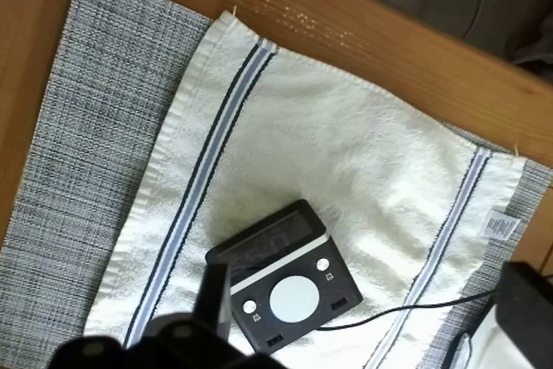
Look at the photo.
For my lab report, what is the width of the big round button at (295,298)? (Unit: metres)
0.040
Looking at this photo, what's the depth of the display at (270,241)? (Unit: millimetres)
411
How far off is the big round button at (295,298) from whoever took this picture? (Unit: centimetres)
40.0
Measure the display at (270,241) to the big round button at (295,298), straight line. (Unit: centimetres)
5.1
